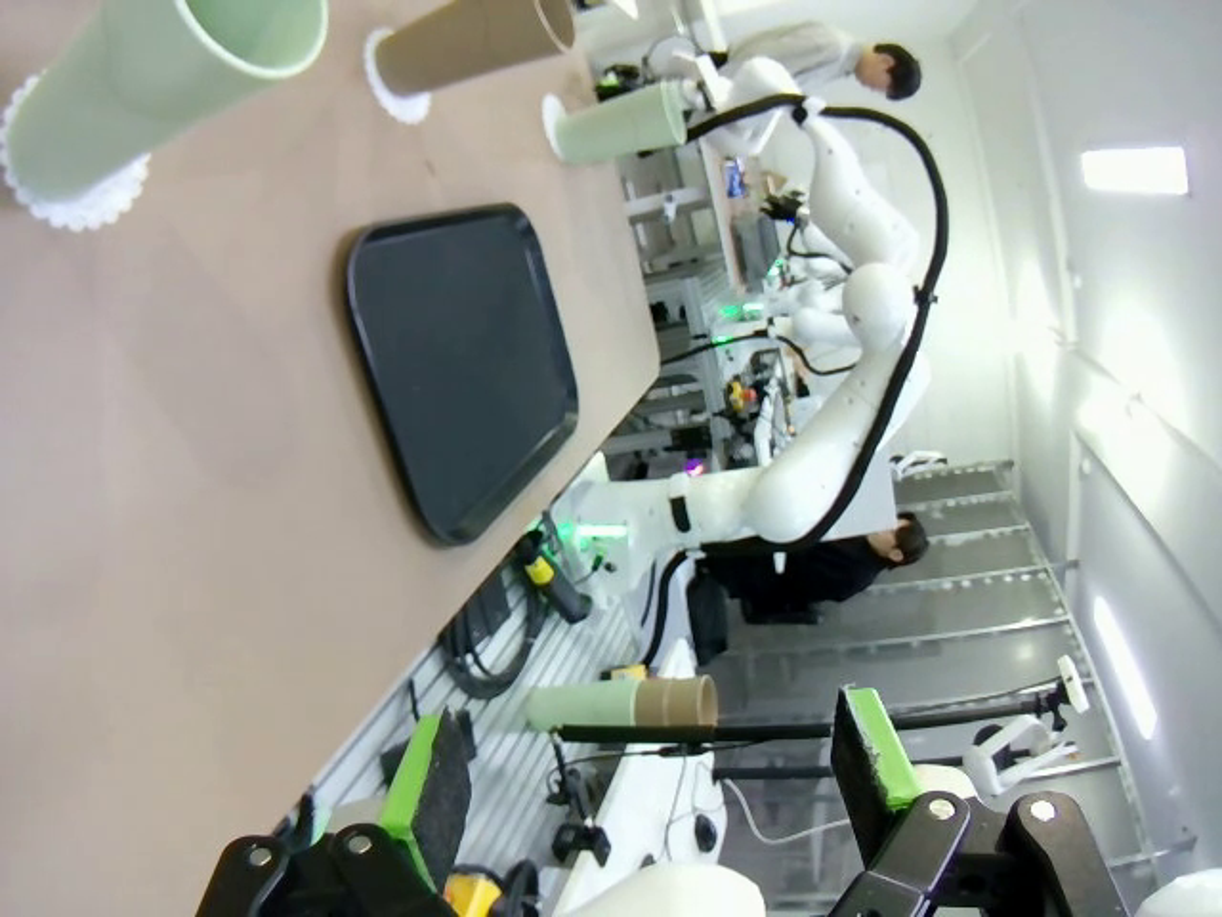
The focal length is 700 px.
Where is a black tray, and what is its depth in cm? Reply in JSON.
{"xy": [451, 304], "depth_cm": 59.4}
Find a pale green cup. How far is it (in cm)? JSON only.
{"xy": [149, 67], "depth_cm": 17.8}
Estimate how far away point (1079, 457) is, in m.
3.484
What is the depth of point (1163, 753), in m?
2.332
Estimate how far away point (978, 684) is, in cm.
330.3
